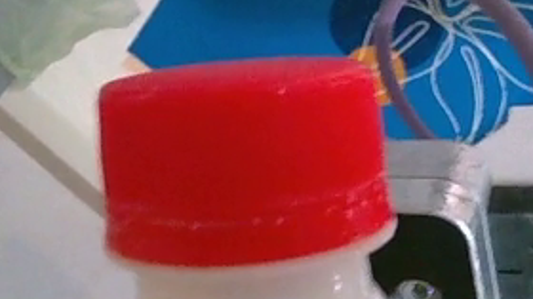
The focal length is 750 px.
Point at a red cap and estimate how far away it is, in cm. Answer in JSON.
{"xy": [233, 160], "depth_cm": 7.1}
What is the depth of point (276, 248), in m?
0.071
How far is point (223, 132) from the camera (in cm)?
7.1
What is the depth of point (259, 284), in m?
0.074
